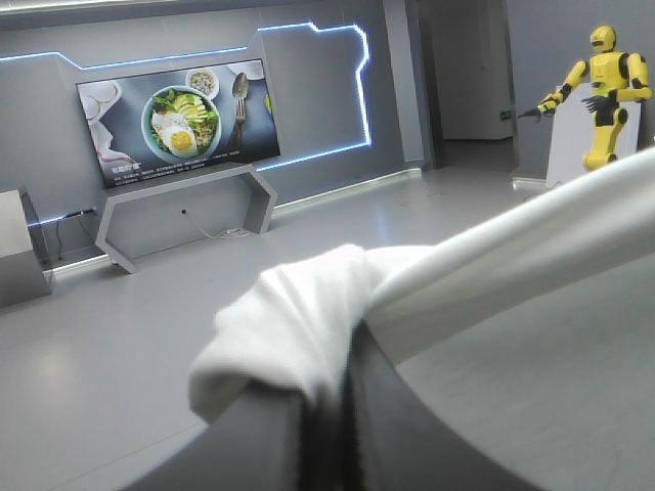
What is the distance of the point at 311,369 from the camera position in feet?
0.310

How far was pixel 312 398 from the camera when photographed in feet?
0.297

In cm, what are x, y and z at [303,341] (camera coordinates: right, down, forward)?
(-0.4, 2.4, 10.1)

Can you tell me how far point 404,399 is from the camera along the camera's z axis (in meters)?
0.082

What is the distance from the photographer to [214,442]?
69 mm

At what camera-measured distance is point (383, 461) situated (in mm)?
64

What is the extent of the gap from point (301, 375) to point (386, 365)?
1.6 centimetres

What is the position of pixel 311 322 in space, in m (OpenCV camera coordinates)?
(-0.002, 0.020, 0.099)

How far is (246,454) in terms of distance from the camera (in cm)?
6.6

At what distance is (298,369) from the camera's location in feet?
0.298

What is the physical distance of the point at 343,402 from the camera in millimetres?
95

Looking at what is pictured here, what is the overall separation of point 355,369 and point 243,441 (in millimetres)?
28

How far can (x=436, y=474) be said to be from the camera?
0.200 ft

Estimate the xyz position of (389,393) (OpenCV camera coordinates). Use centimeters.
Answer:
(1.1, 2.8, 8.3)
